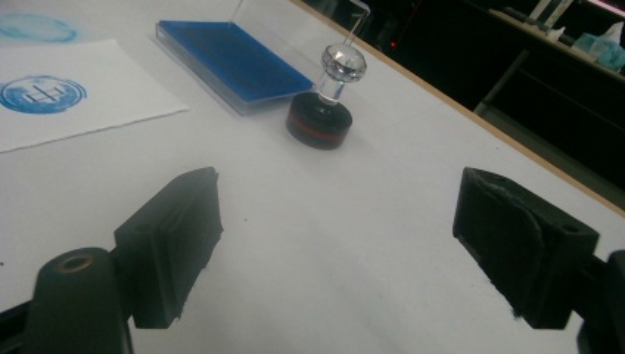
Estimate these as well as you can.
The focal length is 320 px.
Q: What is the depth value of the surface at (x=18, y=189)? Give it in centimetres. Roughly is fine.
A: 15 centimetres
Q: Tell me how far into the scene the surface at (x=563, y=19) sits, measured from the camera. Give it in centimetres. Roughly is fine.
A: 117 centimetres
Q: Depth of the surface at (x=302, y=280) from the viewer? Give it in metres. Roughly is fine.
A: 0.17 metres
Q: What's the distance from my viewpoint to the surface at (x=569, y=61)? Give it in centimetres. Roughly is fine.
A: 98 centimetres
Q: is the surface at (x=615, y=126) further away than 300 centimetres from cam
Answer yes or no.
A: No
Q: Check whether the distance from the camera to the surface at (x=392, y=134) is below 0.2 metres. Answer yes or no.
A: No
